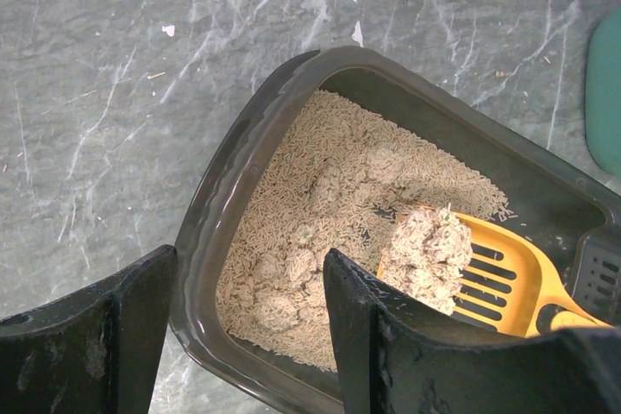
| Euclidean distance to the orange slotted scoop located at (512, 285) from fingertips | 8.6 inches |
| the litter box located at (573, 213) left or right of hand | right |
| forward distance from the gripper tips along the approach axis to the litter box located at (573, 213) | 4.5 inches |
